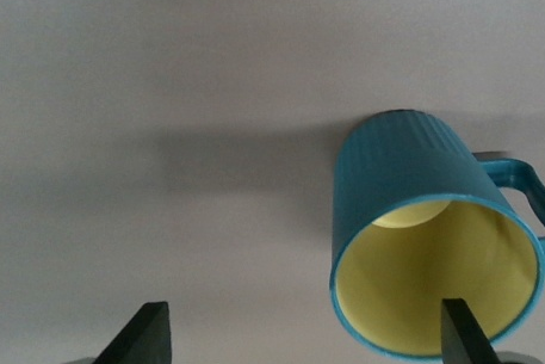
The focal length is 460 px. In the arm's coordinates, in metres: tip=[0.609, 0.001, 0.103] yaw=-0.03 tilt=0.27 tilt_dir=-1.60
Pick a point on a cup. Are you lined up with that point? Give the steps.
Cup: pixel (437, 239)
Where the gripper would land: (314, 175)
Gap right in the image ≈ 0.067 m
Gap up in the image ≈ -0.029 m
Image right, in the arm's axes = (cos(yaw), sin(yaw)) = (cos(-0.03), sin(-0.03)) = (1.000, -0.030)
Image up, in the arm's axes = (-sin(yaw), cos(yaw)) = (0.030, 1.000)
Move = gap right · image right + gap up · image up = 0.067 · (1.000, -0.030) + (-0.029) · (0.030, 1.000) = (0.066, -0.031) m
Goal = tip + move = (0.609, 0.001) + (0.066, -0.031) = (0.675, -0.030) m
Length of the move = √(0.066² + (-0.031)²) = 0.073 m
Lined up (within 0.02 m)? 0.073 ≥ 0.02, so no
